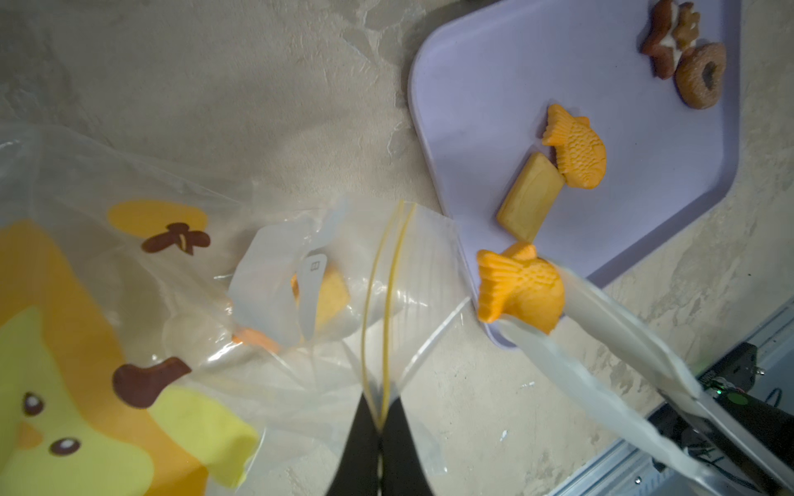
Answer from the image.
[request] What size is the square cookie along its longest edge? Use a full sentence.
[reply] Measured end to end, the square cookie is approximately 2.2 inches.
[request] What's the depth to the square cookie? Use a full sentence.
[reply] In this image, the depth of the square cookie is roughly 8.0 inches.
[request] Tell me which of the lilac tray and the counter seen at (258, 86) sits nearer to the lens. Use a full sentence.
[reply] Of the lilac tray and the counter, the lower depth value goes to the counter.
[request] What's the distance between the lilac tray seen at (666, 171) and the square cookie seen at (530, 198)? Use a full sentence.
[reply] Taking depth into account, the lilac tray and the square cookie are 6.2 inches apart.
